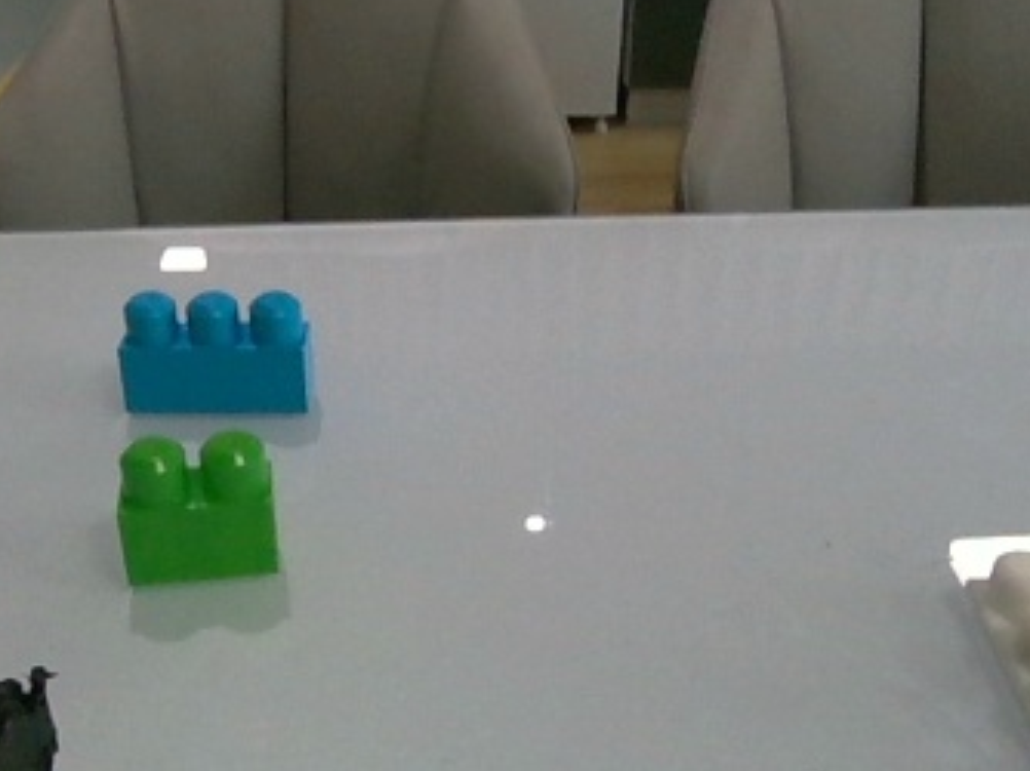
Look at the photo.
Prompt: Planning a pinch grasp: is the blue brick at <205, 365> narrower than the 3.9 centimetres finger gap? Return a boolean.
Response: False

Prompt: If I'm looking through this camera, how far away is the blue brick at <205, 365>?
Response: Roughly 62.4 centimetres.

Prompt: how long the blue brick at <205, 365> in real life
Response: Roughly 9.6 centimetres.

